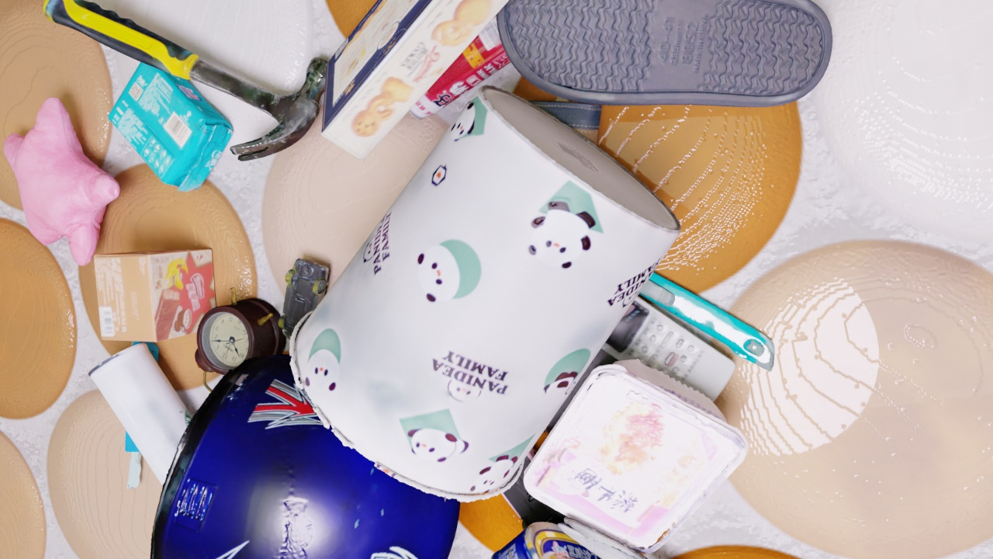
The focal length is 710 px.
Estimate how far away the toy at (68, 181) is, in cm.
84.0
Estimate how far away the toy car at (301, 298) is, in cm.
75.6
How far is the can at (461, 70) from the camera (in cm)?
65.8
